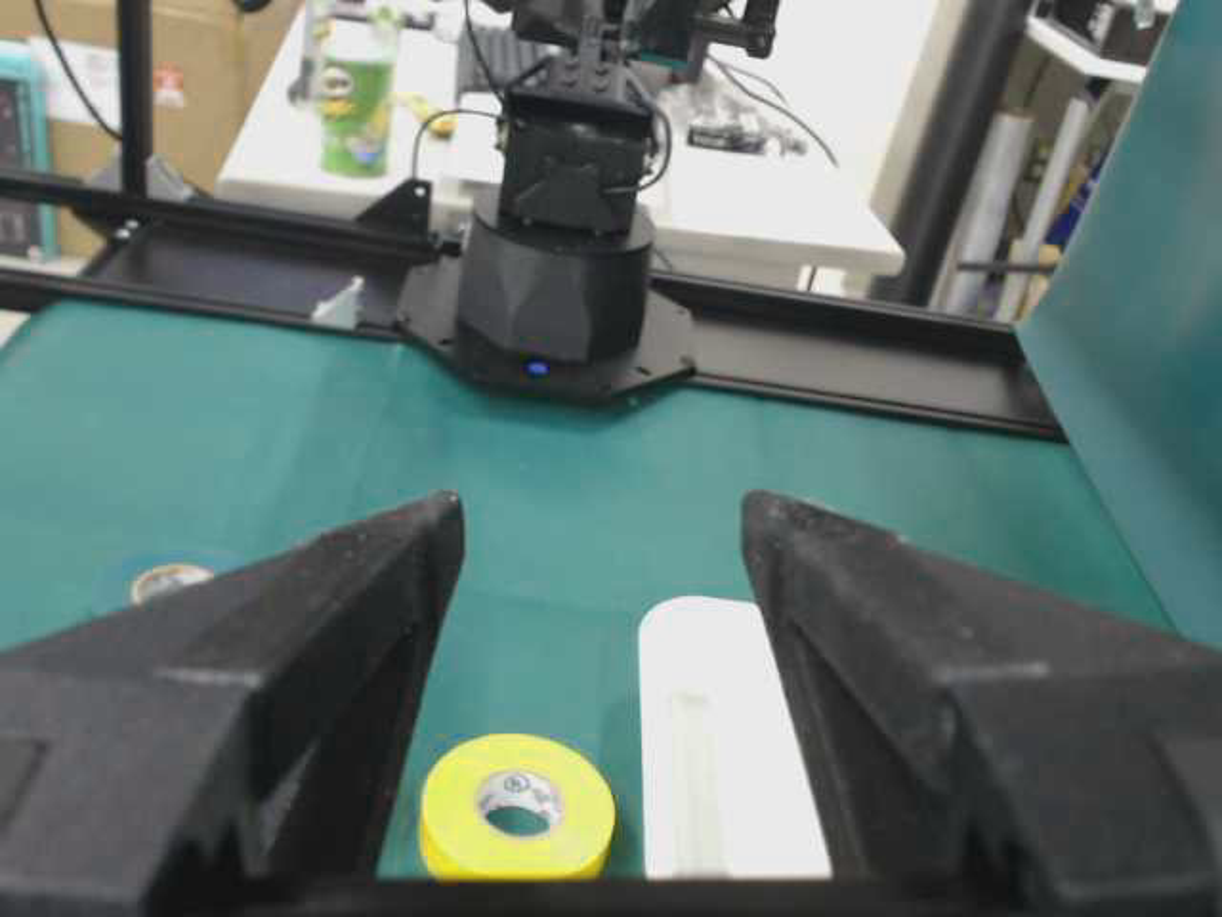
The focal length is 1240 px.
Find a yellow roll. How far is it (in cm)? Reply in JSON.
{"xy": [459, 812], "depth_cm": 46.4}
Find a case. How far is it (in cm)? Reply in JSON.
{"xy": [715, 765], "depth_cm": 53.2}
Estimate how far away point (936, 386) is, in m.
0.904
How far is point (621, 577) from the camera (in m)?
0.638
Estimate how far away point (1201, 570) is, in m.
0.662
